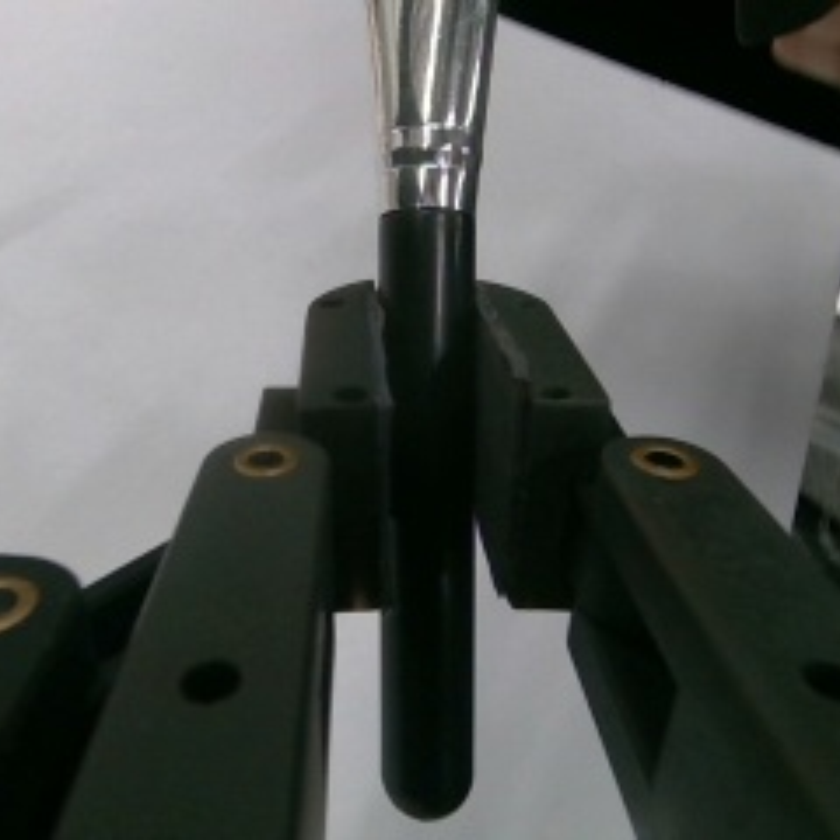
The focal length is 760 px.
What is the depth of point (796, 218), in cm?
38.7
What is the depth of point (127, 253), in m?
0.272
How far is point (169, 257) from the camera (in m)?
0.276
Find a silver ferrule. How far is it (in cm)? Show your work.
Location: (432, 33)
Opposite edges: (379, 106), (484, 106)
Size in pixels = 484 - 379 = 105 px
Physical size: about 1.3 cm
Distance from the camera = focal length * physical size / size in pixels = 760 * 1.3 / 105 = 9.4 cm
